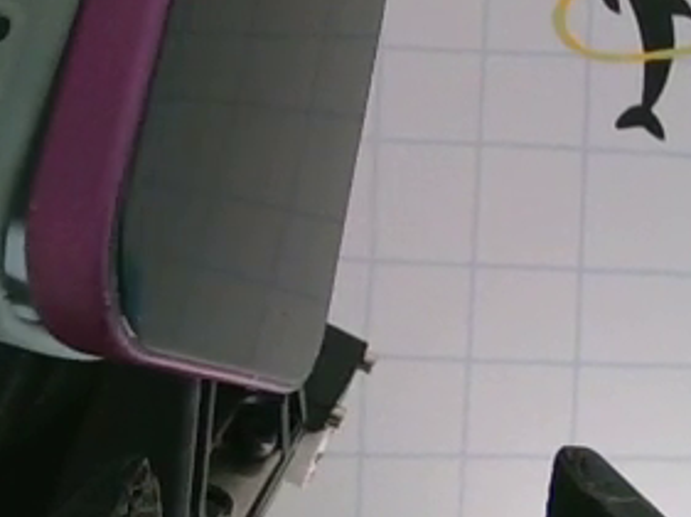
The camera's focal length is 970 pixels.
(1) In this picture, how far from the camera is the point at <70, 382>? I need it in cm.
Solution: 13.0
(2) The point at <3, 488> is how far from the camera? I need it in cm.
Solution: 13.3
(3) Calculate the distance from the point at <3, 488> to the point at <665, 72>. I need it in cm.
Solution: 65.4
